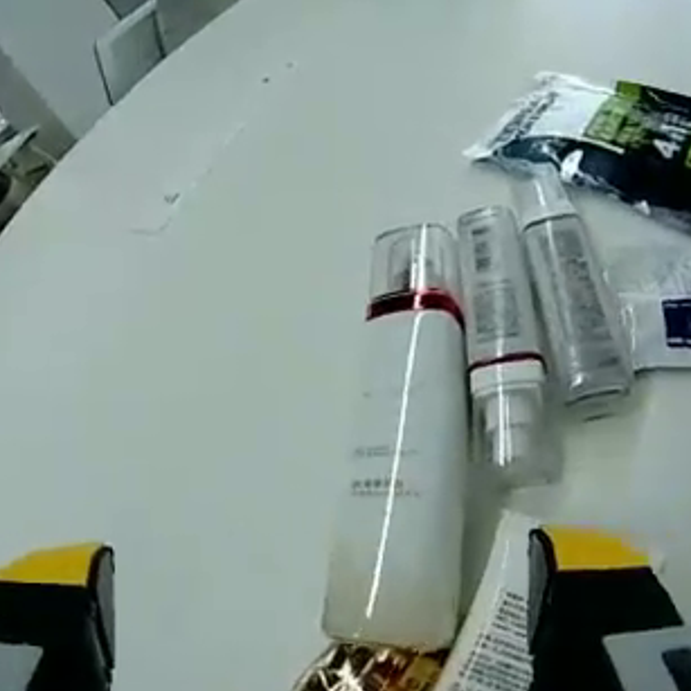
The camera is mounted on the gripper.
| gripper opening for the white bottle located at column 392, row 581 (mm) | 39 |
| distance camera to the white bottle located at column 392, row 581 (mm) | 124 |
